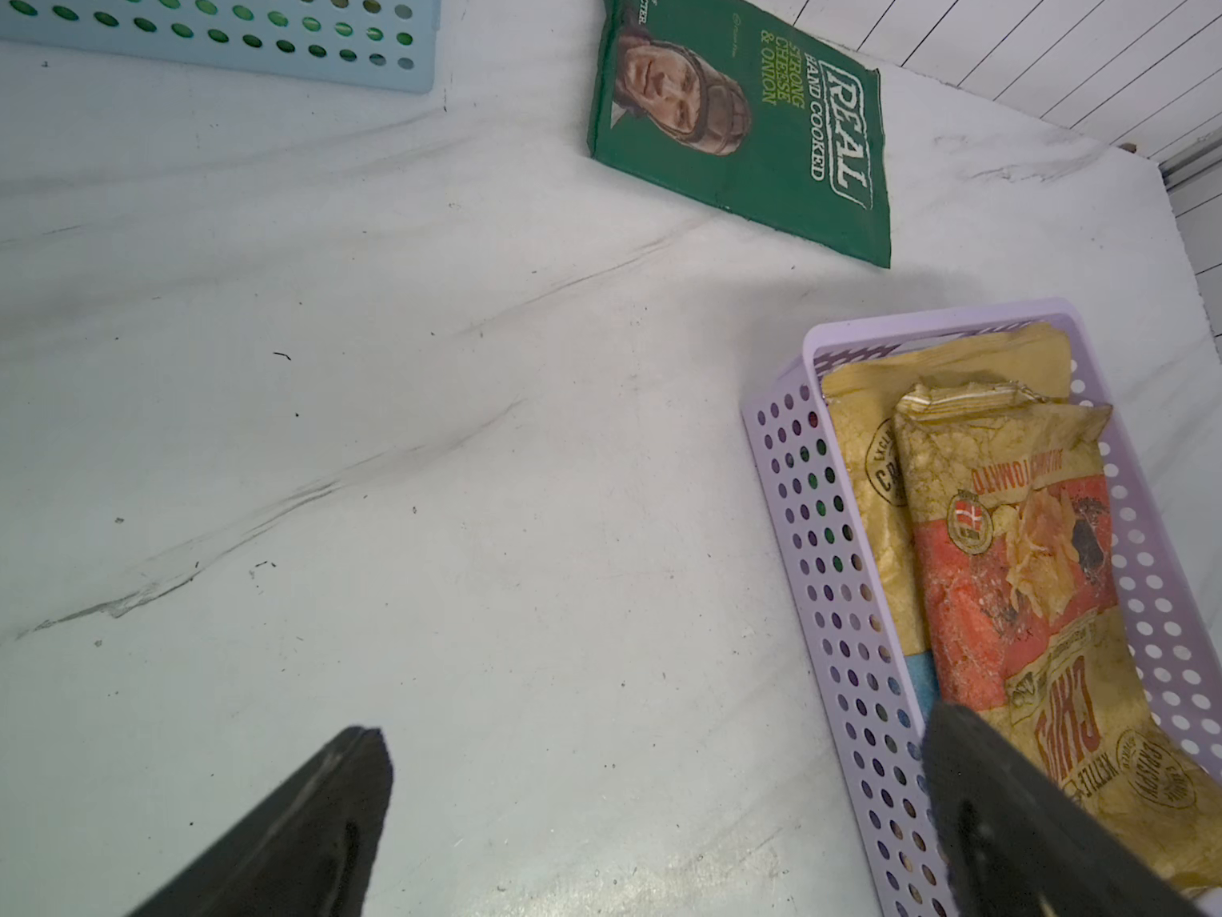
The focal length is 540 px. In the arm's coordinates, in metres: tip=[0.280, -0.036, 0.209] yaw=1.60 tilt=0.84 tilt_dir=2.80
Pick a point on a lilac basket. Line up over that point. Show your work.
Lilac basket: at (810, 539)
Going straight down, the gripper lands at: (474, 661)
Offset right in the image ≈ 0.177 m
Offset up in the image ≈ 0.059 m
Image right, in the arm's axes = (cos(yaw), sin(yaw)) = (cos(1.60), sin(1.60)) = (-0.029, 1.000)
Image up, in the arm's axes = (-sin(yaw), cos(yaw)) = (-1.000, -0.029)
Move = offset right × image right + offset up × image up = 0.177 × (-0.029, 1.000) + 0.059 × (-1.000, -0.029) = (-0.064, 0.175) m
Goal = tip + move = (0.280, -0.036) + (-0.064, 0.175) = (0.216, 0.139) m
Distance to move = √((-0.064)² + 0.175²) = 0.186 m
Lined up before moving (within 0.02 m)? 0.186 ≥ 0.02, so no
